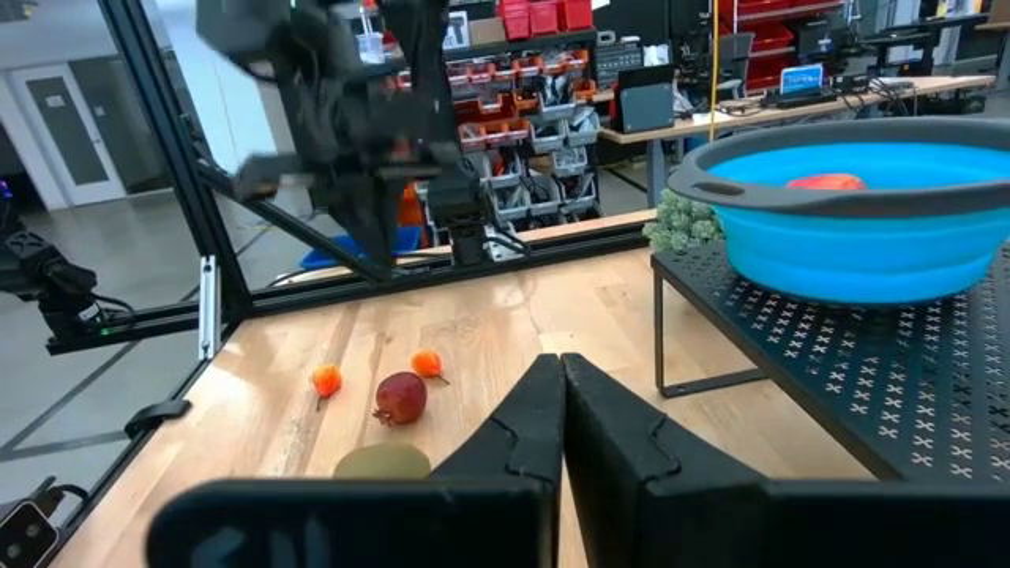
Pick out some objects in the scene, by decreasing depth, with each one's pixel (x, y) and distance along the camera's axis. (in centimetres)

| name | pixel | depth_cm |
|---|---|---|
| red storage bin | [767, 37] | 442.4 |
| red storage bin | [764, 73] | 441.4 |
| gray storage bin | [565, 161] | 235.4 |
| gray storage bin | [549, 144] | 230.1 |
| gray storage bin | [586, 136] | 228.8 |
| gray storage bin | [554, 112] | 225.1 |
| green succulent plant | [680, 224] | 54.8 |
| small orange pepper | [426, 363] | 54.2 |
| small orange pepper | [327, 379] | 54.1 |
| red fruit | [401, 398] | 46.6 |
| blue collapsible basin | [933, 216] | 23.4 |
| black perforated metal rack | [920, 392] | 22.4 |

